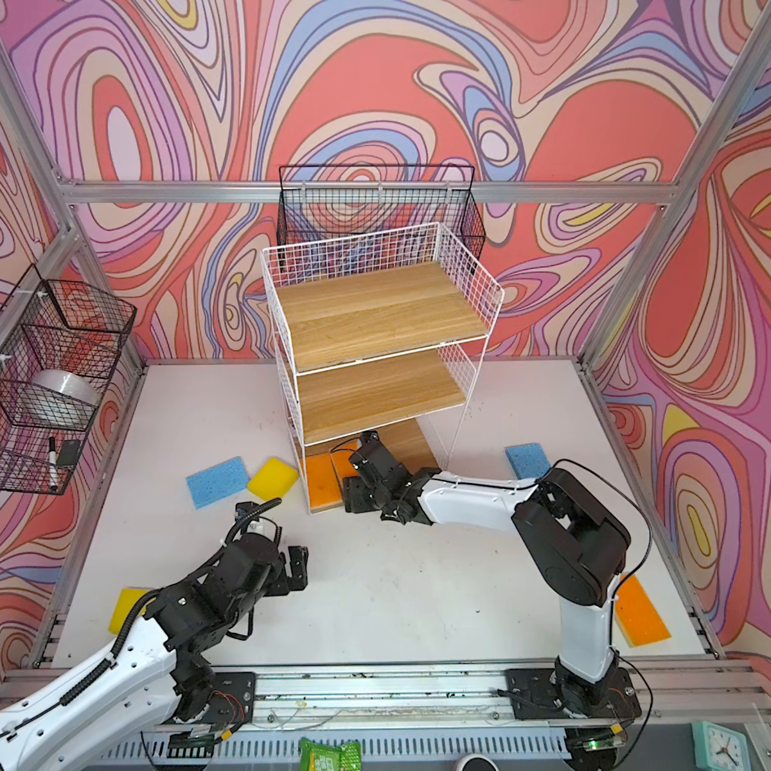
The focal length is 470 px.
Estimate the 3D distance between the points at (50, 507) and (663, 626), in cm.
112.6
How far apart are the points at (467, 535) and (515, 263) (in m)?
0.616
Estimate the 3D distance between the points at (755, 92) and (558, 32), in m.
0.351
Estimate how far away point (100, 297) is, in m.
0.851
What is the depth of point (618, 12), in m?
0.747
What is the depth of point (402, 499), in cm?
71.0
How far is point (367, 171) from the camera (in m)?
0.929
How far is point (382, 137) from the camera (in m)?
0.883
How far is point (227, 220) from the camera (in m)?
0.990
